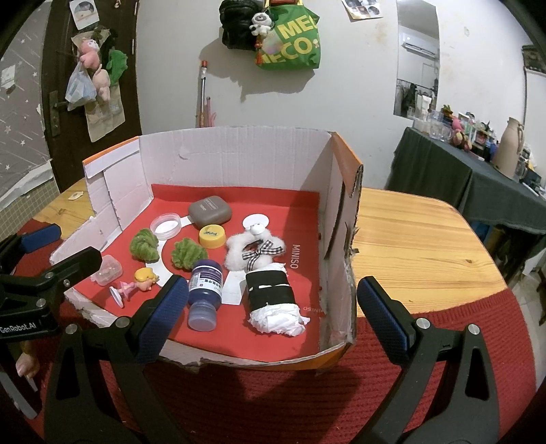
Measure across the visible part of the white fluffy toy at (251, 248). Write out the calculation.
Real span ≈ 5.5 cm
Edge pixels: (224, 263), (276, 236)
Apparent span = √((276 - 224)² + (263 - 236)²) = 59 px
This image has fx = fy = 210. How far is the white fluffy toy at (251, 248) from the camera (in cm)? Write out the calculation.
Depth = focal length × real span / apparent span = 210 × 5.5 / 59 = 19.6 cm
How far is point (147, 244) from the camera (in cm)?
18.1
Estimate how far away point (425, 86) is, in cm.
73.0
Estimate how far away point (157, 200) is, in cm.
28.2
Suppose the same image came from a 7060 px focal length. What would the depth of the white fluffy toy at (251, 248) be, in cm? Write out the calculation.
Depth = focal length × real span / apparent span = 7060 × 5.5 / 59 = 658.1 cm
